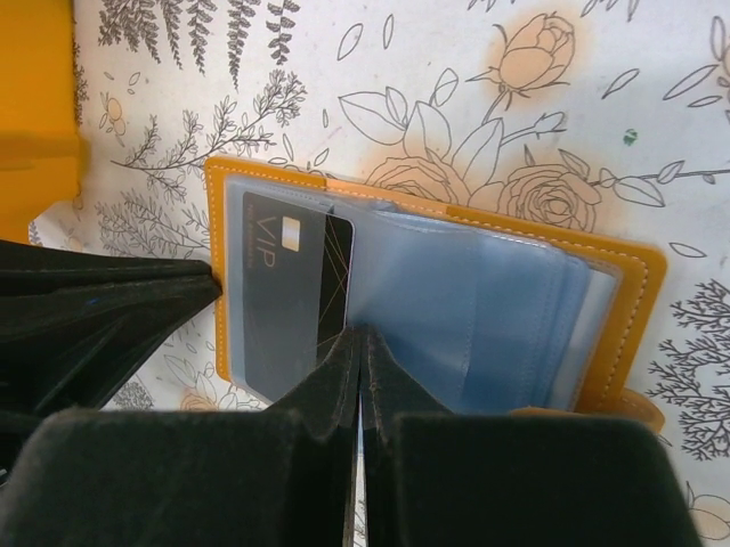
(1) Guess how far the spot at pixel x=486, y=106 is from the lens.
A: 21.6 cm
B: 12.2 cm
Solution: B
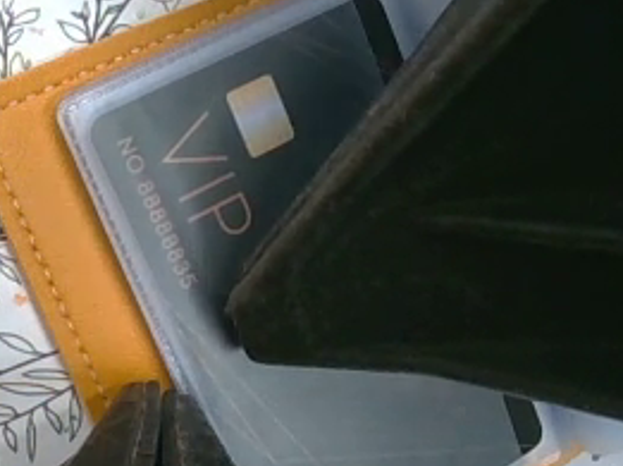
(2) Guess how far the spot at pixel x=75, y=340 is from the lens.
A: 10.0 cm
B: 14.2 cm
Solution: B
